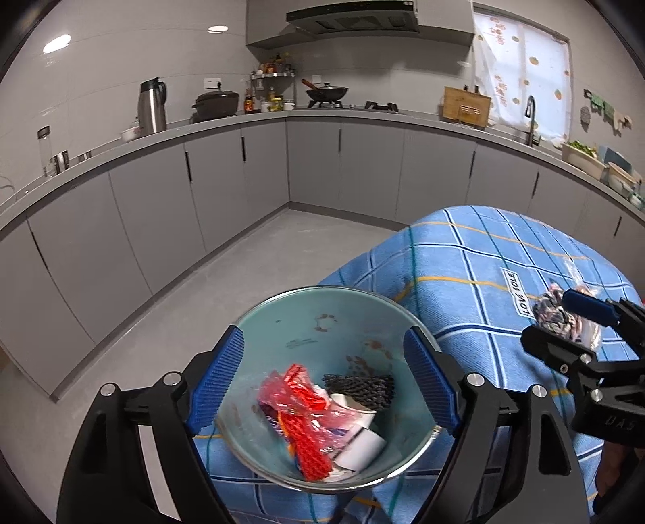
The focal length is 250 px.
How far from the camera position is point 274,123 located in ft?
4.675

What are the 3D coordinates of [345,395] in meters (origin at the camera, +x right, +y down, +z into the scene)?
(0.032, 0.184, 0.318)

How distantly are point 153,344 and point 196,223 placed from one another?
0.634 meters

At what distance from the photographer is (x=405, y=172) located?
54.26 inches

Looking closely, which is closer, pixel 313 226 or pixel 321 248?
pixel 321 248

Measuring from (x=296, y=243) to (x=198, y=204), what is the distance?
2.096ft

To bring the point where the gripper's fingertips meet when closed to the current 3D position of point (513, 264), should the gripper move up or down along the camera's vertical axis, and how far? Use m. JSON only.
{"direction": "up", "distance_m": 0.035}

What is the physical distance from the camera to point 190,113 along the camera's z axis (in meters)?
1.350

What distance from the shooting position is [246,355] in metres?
0.259

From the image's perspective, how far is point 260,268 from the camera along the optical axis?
1.318 meters

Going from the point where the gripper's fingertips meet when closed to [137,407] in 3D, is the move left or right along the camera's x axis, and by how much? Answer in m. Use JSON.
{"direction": "left", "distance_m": 0.062}

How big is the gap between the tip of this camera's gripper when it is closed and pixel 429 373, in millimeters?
63

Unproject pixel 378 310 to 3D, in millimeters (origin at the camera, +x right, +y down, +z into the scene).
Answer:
(64, 52, 279)

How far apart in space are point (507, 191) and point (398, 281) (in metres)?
1.349

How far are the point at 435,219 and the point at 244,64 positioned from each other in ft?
7.110

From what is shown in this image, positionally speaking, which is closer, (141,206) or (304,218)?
(141,206)

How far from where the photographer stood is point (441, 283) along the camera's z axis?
0.886ft

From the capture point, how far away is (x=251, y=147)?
1.323 m

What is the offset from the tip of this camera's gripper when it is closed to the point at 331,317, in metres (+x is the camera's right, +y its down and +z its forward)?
(0.012, 0.032, 0.182)

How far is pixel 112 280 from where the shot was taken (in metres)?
0.761

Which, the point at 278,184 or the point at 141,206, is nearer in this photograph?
the point at 141,206

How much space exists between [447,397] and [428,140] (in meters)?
1.479

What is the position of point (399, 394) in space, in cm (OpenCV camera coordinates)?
(9.4, 16.0, 26.6)

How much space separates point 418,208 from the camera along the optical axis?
4.805 ft

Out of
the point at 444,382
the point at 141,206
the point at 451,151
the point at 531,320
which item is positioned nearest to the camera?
the point at 444,382

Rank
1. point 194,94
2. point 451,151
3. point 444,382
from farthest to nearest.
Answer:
point 194,94
point 451,151
point 444,382

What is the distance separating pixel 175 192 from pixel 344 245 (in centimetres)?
99.8
